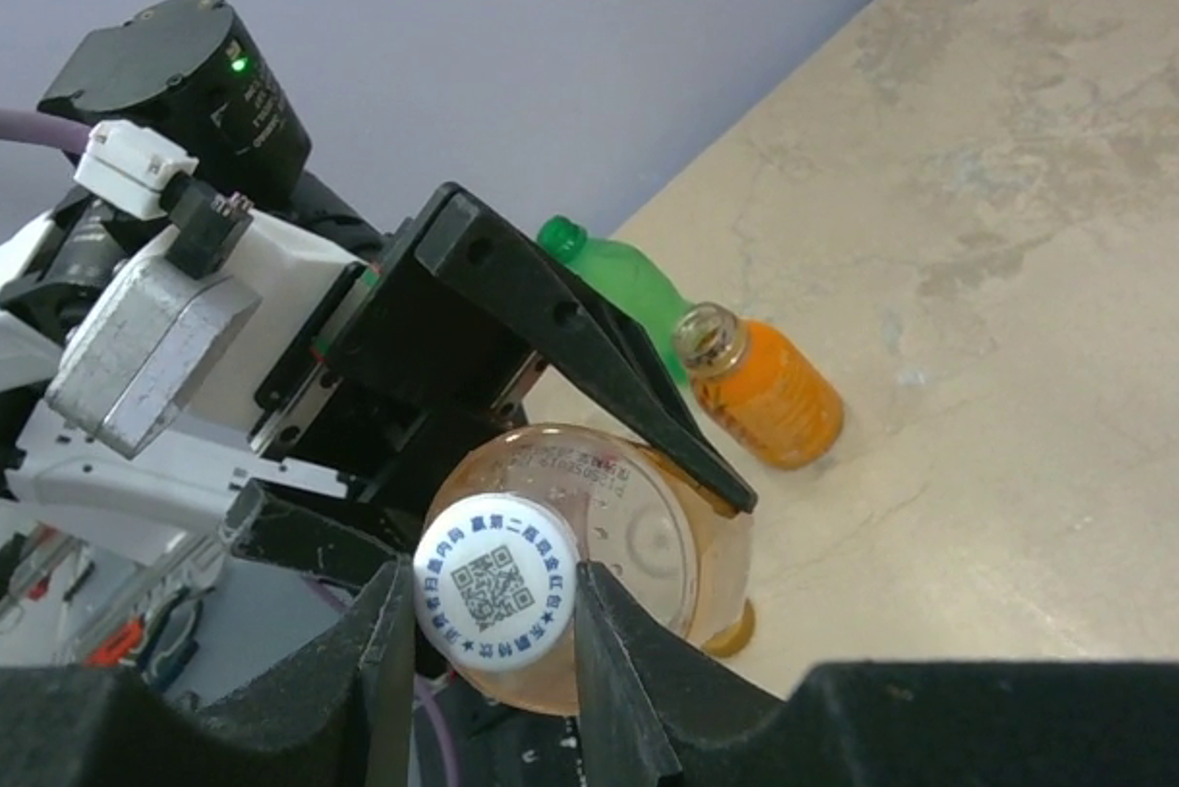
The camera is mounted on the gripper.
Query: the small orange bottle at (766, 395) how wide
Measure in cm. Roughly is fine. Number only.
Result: 6
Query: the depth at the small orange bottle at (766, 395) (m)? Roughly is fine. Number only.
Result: 0.46
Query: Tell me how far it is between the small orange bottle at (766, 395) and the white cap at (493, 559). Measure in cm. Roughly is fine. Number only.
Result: 35
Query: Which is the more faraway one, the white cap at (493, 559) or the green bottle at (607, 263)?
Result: green bottle
